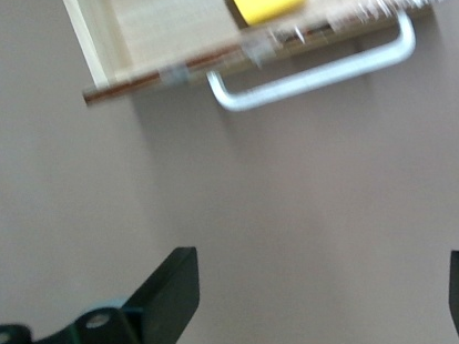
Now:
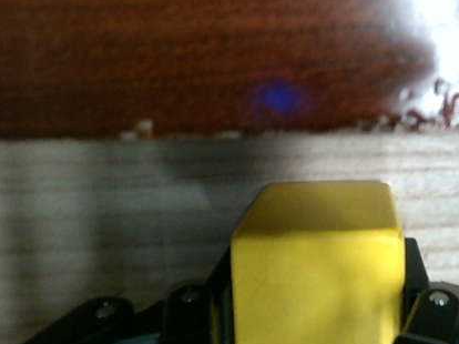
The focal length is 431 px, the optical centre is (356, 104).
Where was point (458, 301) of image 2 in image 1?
on the gripper
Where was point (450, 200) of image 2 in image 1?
out of view
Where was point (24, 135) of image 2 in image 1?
out of view
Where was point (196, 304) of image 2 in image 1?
on the gripper
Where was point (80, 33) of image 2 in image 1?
out of view
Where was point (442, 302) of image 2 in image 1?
on the gripper
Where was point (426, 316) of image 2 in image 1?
on the gripper
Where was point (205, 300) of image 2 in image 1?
on the gripper
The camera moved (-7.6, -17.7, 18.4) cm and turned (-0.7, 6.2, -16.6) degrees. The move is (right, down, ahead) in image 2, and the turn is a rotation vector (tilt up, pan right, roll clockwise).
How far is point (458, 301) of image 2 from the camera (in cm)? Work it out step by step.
Same point in image 1: it moves with the camera, so can't triangulate
Depth ≈ 11.3 cm
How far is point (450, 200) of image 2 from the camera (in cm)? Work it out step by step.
Same point in image 1: out of view, so can't triangulate
Depth ≈ 17.8 cm
